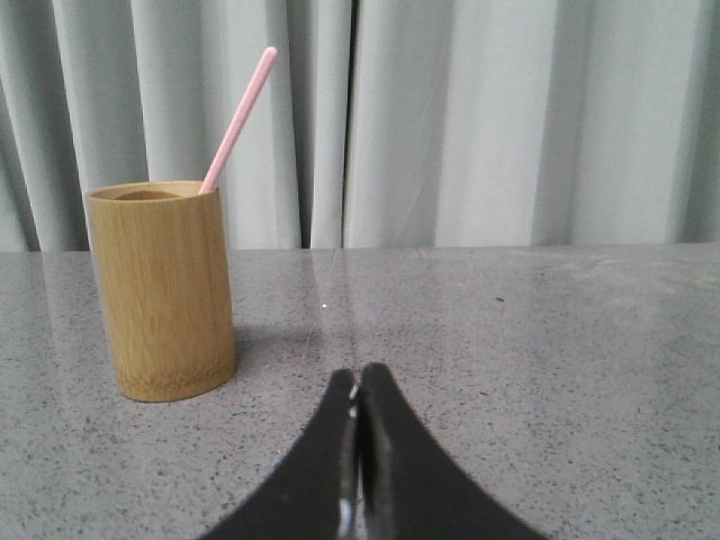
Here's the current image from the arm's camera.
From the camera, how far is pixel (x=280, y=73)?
It's roughly 64.6 centimetres from the lens.
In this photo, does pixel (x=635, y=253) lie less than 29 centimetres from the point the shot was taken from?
No
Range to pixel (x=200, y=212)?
Looks like 33.1 centimetres.
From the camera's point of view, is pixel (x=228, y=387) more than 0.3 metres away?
Yes
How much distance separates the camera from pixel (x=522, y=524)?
Approximately 6.3 centimetres.
